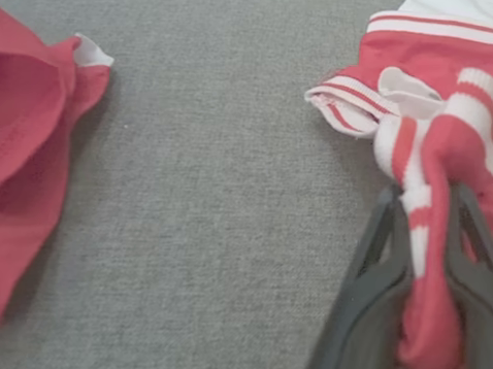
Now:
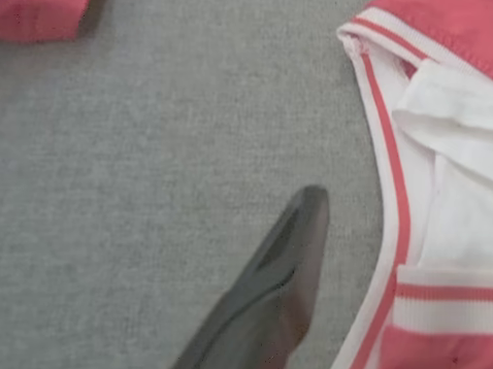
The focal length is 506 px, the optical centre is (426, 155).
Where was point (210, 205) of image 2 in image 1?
out of view
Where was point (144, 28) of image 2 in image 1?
[94, 298]
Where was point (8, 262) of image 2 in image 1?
out of view
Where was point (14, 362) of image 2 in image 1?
out of view
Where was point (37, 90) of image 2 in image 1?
out of view
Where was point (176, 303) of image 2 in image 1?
out of view
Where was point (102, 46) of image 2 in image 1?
[34, 336]
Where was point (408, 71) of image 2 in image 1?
moved
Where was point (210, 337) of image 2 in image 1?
on the gripper
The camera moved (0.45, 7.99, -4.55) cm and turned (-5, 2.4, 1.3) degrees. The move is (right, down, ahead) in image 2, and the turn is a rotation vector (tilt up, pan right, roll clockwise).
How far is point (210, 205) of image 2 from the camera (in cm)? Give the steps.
In image 1: out of view, so can't triangulate
Depth ≈ 15.0 cm
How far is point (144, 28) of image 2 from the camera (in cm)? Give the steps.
In image 1: (94, 298)
Lens distortion: too large to triangulate
Depth ≈ 18.9 cm
